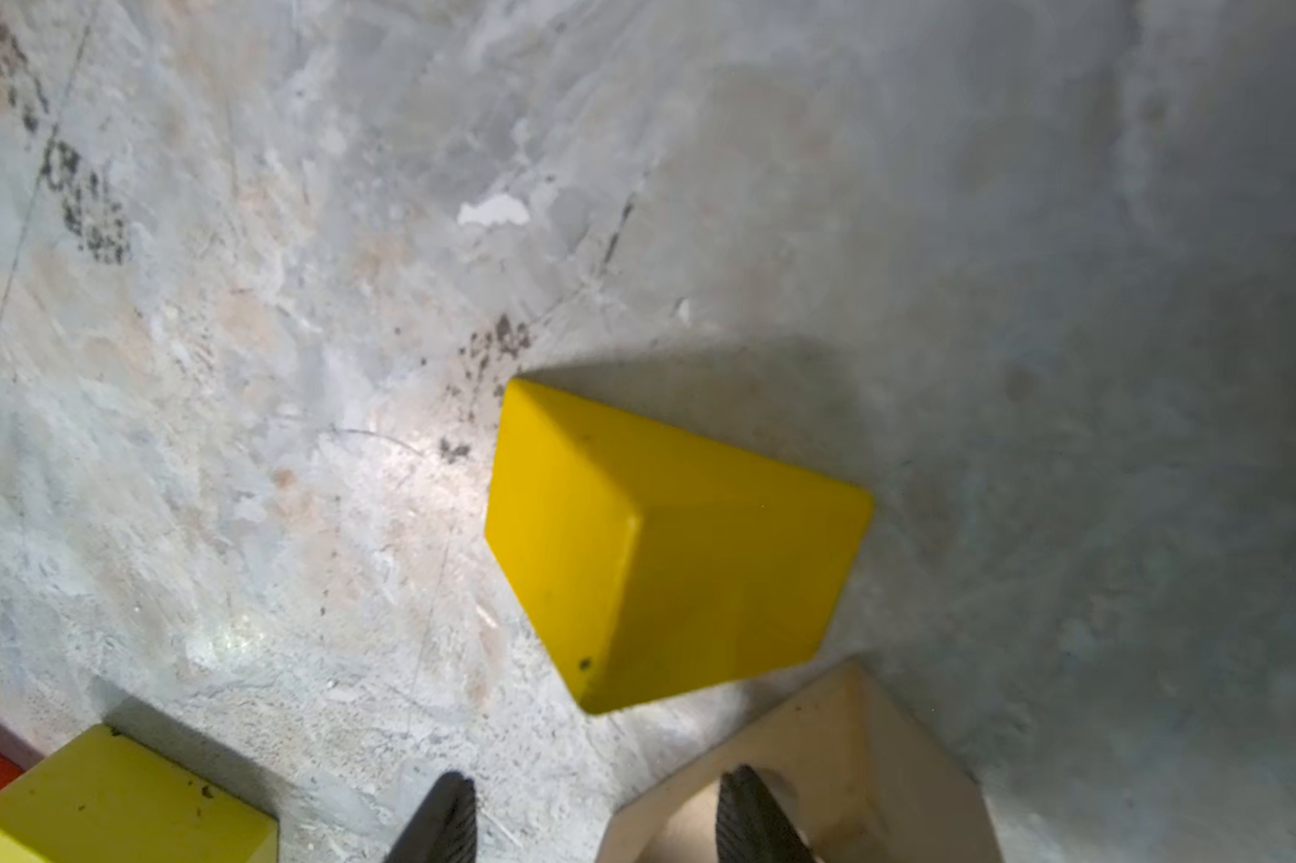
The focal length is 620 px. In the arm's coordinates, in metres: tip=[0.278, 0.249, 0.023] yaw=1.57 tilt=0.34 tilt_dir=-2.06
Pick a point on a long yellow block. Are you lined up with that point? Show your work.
Long yellow block: pixel (125, 855)
Where the gripper would land: (613, 713)
Error right in the image ≈ -0.107 m
Error up in the image ≈ -0.046 m
Image right, in the arm's axes = (cos(yaw), sin(yaw)) = (cos(1.57), sin(1.57)) = (0.001, 1.000)
Image up, in the arm's axes = (-sin(yaw), cos(yaw)) = (-1.000, 0.001)
Move = error right * image right + error up * image up = -0.107 * (0.001, 1.000) + (-0.046) * (-1.000, 0.001) = (0.046, -0.107) m
Goal = tip + move = (0.278, 0.249) + (0.046, -0.107) = (0.324, 0.142) m
Length of the move = sqrt(0.046^2 + (-0.107)^2) = 0.116 m
Lined up (within 0.02 m)? 0.116 >= 0.02, so no
